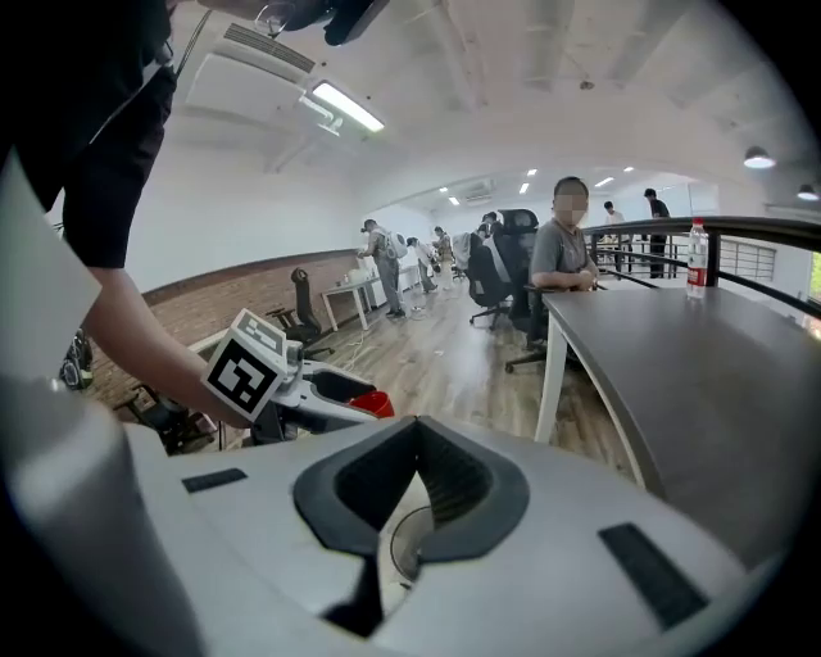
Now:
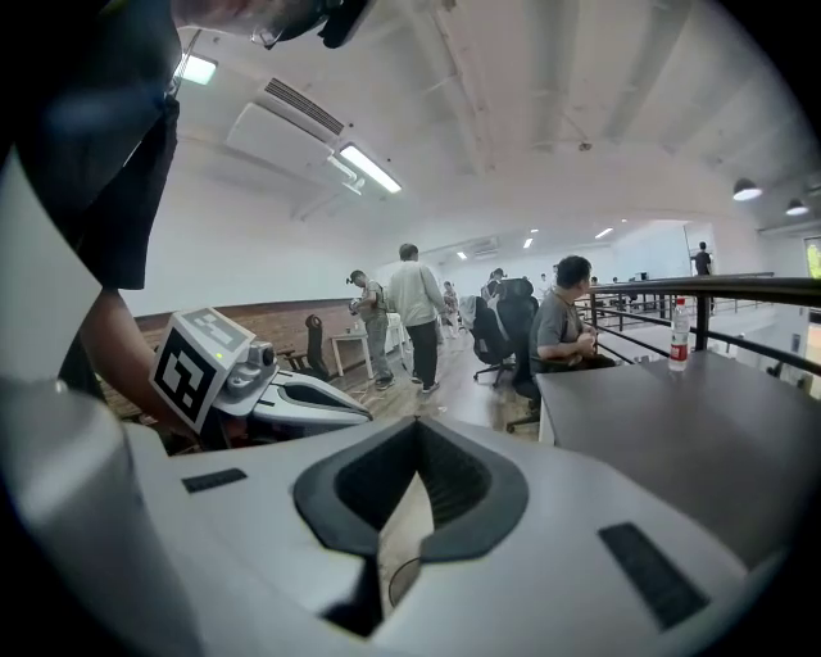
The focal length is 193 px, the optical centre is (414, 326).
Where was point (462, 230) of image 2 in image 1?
[452, 170]
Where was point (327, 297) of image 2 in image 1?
[313, 251]
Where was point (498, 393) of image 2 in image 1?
[495, 335]
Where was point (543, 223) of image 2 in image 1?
[540, 164]
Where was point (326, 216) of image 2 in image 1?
[303, 165]
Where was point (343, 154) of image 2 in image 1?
[316, 93]
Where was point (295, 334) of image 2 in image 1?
[283, 292]
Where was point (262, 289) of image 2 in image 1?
[242, 249]
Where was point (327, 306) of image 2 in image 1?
[314, 260]
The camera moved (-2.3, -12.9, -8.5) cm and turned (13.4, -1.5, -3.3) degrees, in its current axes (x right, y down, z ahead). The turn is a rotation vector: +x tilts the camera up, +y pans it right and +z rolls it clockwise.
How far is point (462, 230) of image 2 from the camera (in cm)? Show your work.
In image 1: (452, 170)
Lens distortion: too large to triangulate
Depth by eye ~ 359.3 cm
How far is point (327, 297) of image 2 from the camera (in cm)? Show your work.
In image 1: (313, 251)
Lens distortion: too large to triangulate
Depth by eye ~ 331.3 cm
